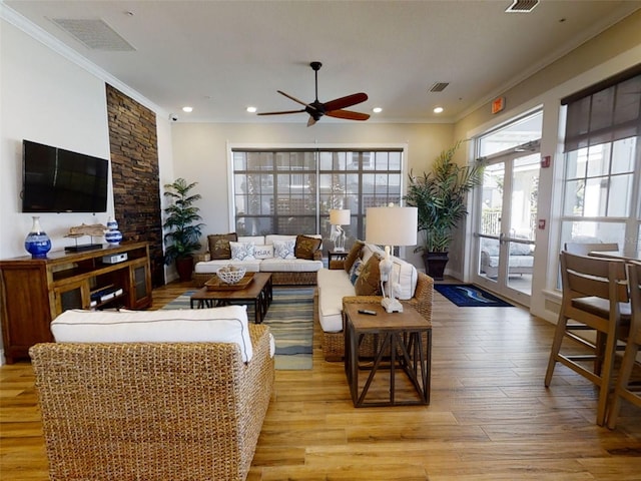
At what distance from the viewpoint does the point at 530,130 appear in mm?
4238

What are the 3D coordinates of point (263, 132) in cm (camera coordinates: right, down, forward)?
(-112, -212, 604)

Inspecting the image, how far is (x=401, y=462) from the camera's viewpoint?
1.62 m

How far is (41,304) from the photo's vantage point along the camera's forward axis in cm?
264

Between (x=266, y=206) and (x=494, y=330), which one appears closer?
(x=494, y=330)

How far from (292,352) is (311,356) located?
0.62 feet

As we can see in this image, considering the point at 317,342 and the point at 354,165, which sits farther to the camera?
the point at 354,165

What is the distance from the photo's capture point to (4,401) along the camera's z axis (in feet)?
7.11

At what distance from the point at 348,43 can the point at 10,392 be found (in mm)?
4238

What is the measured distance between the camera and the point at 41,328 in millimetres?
2680

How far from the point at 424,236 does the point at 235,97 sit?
4311 millimetres

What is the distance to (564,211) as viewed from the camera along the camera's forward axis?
3.54 metres

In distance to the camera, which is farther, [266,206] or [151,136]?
[266,206]

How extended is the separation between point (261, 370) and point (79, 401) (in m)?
0.83

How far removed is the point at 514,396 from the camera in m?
2.18

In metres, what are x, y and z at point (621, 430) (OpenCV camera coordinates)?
(1.81, 1.14, 1.84)

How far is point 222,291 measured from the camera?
347cm

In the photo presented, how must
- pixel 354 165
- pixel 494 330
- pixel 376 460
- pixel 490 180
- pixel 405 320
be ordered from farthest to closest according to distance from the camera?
pixel 354 165, pixel 490 180, pixel 494 330, pixel 405 320, pixel 376 460

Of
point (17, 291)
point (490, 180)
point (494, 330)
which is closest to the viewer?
point (17, 291)

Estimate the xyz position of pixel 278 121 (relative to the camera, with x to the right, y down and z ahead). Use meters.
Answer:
(-0.81, -2.31, 5.96)

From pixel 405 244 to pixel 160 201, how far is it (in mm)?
4933

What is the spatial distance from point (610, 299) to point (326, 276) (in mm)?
2744

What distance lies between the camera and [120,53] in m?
3.49
